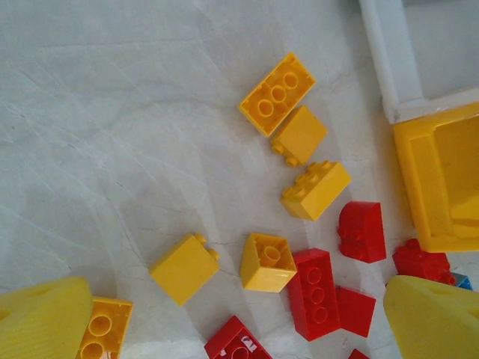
After rotating the photo 90 degrees clockwise, is the red two-stud lego @ (233, 342) lower or higher than the small red lego @ (360, 229)?
A) lower B) higher
B)
If the red two-stud lego @ (233, 342) were moved halfway toward the small red lego @ (360, 229), would it then be right of the small red lego @ (360, 229) in the camera's view?
A) yes B) no
B)
If pixel rows were numbered from the bottom of the photo upward, which of the small red lego @ (360, 229) or the red two-stud lego @ (233, 342) would sit on a higher-numbered row?
A) the small red lego B) the red two-stud lego
A)
